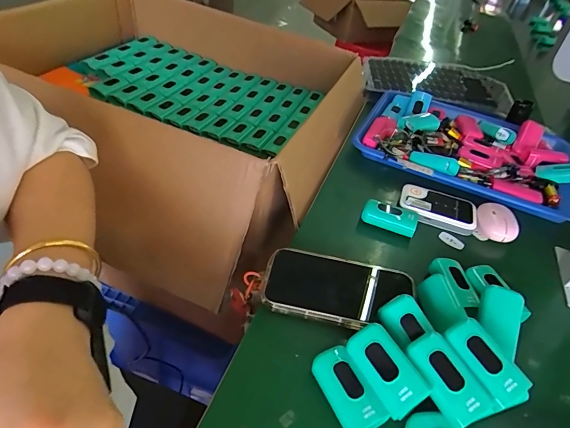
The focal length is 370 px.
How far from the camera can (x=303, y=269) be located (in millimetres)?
413

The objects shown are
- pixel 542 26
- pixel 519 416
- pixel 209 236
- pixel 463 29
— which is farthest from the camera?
pixel 542 26

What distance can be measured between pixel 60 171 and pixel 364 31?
175.1 cm

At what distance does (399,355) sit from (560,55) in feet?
0.832

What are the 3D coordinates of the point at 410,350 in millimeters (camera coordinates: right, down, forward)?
(100, 109, 292)

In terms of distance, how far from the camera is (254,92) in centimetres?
73.0

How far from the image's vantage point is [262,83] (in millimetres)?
750

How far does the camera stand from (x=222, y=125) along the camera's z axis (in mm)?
642

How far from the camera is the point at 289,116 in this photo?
66.6 cm

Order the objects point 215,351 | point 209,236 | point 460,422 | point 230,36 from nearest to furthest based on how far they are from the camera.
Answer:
1. point 460,422
2. point 209,236
3. point 215,351
4. point 230,36

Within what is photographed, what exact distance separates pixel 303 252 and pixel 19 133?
0.875 feet

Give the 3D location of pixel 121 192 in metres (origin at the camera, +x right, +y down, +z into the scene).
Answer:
(-0.202, -0.027, 0.468)

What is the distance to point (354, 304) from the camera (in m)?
0.408

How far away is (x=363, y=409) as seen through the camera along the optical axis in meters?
0.275

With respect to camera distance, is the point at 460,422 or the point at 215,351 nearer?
the point at 460,422

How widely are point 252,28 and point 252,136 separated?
0.959 ft

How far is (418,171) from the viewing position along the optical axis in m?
0.533

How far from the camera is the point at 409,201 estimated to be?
477 millimetres

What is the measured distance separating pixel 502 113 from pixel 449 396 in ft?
1.985

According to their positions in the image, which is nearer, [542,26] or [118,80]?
[118,80]

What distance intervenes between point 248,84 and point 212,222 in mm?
403

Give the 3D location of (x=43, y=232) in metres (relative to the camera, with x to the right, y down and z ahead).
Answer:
(-0.197, 0.015, 0.311)

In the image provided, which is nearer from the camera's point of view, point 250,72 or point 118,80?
point 118,80
